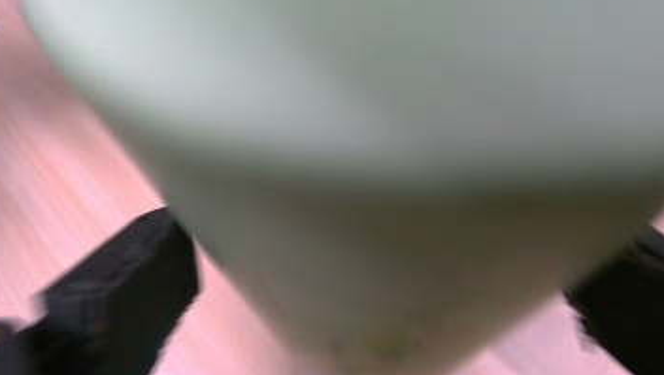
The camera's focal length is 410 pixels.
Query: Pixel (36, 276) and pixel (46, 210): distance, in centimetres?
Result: 4.2
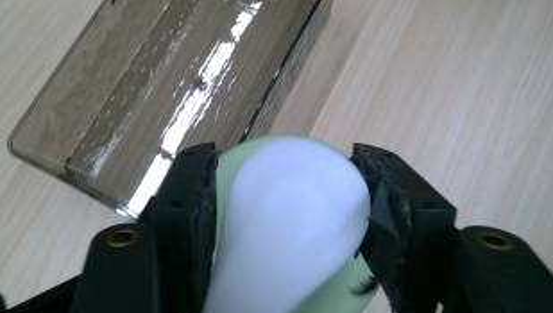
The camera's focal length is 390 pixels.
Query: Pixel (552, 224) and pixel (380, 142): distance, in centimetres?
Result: 15.1
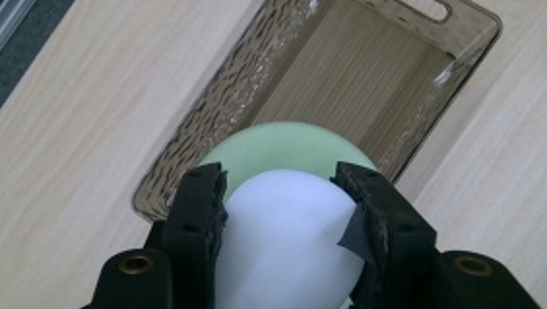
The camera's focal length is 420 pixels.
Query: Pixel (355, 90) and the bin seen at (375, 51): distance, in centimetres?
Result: 3.9
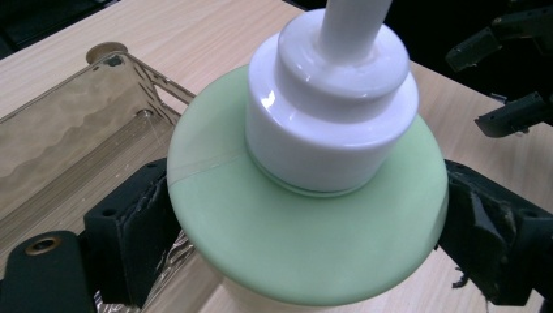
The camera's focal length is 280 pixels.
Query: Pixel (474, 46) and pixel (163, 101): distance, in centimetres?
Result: 31.8
